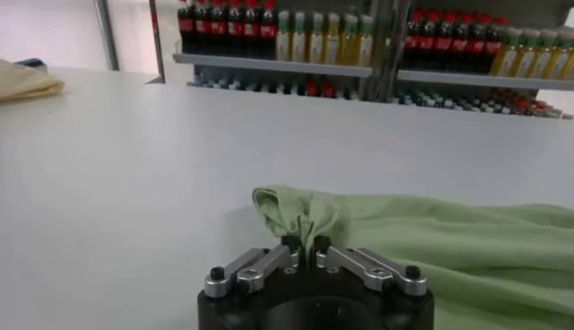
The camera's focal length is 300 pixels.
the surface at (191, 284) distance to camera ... 19.6 centimetres.
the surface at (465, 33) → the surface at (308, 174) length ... 126.7 centimetres.
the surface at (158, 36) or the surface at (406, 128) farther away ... The surface at (158, 36).
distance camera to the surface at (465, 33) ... 121.4 centimetres.
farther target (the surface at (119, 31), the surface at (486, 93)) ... The surface at (119, 31).
